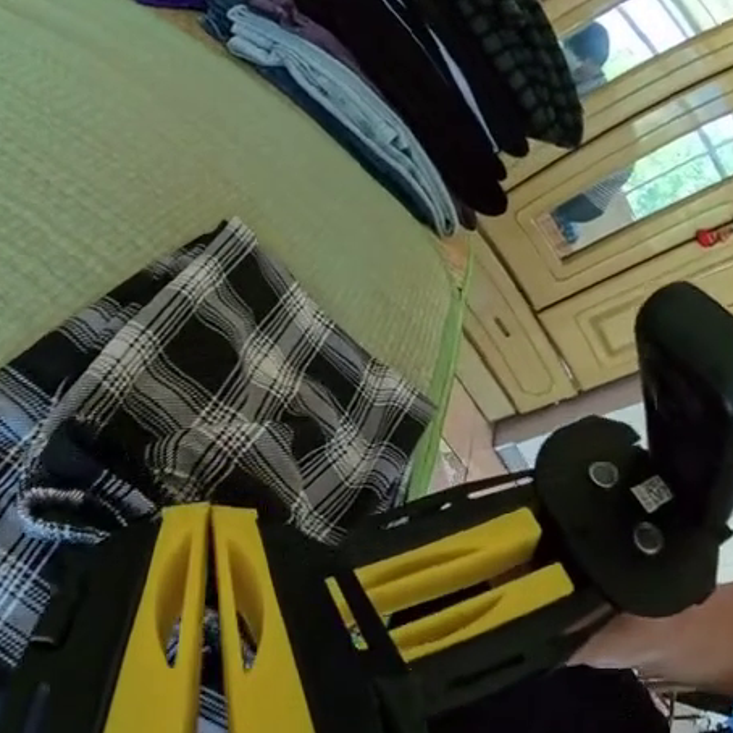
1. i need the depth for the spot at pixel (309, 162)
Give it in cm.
Measured from the camera, the spot at pixel (309, 162) is 58.1 cm away.
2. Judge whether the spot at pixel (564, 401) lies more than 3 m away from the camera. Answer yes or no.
no
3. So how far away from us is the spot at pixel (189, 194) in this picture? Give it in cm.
The distance between the lens and the spot at pixel (189, 194) is 38.4 cm.
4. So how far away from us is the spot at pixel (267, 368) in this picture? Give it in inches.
The camera is separated from the spot at pixel (267, 368) by 13.3 in.
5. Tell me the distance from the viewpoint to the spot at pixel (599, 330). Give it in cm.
The distance from the camera to the spot at pixel (599, 330) is 190.5 cm.
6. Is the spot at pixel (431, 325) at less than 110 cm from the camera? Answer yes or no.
yes
